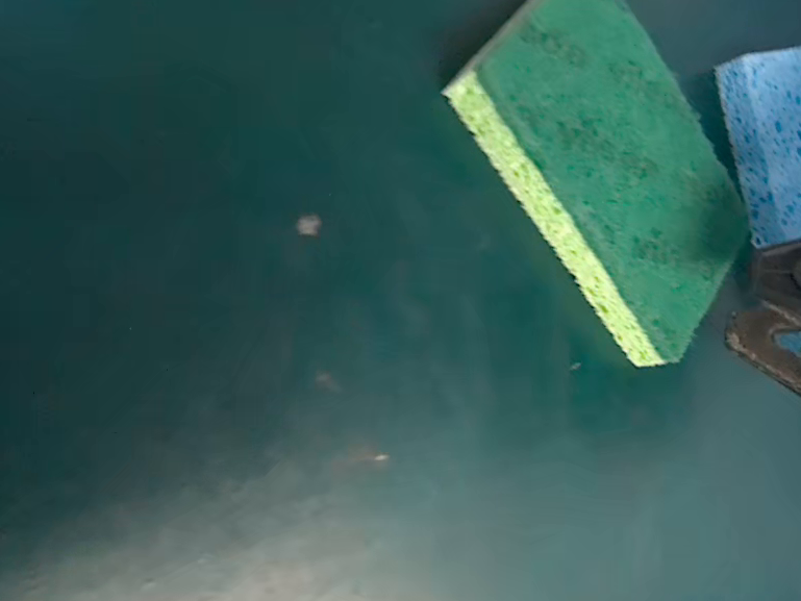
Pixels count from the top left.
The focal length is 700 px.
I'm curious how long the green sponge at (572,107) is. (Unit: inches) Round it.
Probably 5 in.

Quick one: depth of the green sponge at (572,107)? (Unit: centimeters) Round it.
That's 21 cm.

